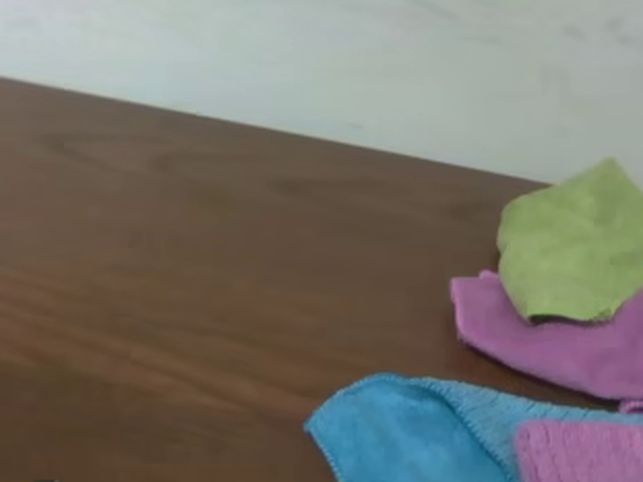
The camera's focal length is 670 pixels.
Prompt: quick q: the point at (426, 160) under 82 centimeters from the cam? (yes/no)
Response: yes

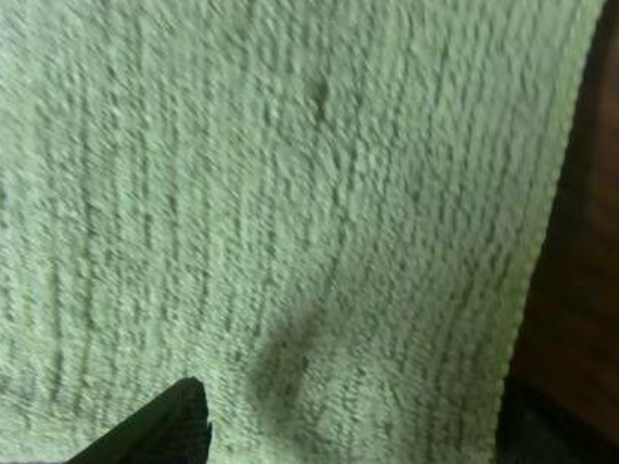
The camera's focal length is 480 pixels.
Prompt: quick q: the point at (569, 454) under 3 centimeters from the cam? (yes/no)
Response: no

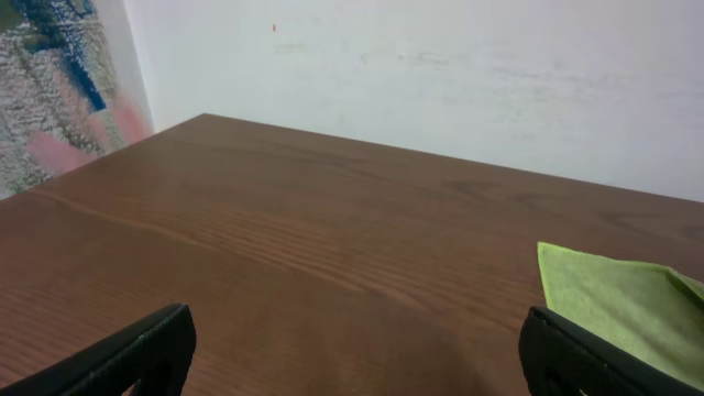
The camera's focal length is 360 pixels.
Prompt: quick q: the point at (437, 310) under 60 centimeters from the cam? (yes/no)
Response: yes

